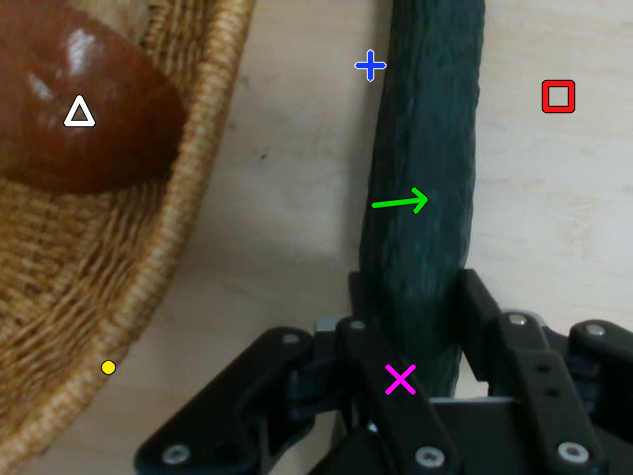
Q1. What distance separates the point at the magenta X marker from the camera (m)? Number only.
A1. 0.117

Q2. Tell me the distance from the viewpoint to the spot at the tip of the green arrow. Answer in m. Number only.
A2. 0.190

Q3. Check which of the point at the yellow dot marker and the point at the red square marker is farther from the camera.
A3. point at the red square marker

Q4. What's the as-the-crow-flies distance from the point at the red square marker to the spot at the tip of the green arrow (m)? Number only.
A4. 0.095

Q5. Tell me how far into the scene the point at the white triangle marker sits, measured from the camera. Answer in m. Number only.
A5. 0.169

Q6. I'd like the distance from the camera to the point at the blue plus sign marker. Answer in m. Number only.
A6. 0.246

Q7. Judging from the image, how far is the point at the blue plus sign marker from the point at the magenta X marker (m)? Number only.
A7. 0.162

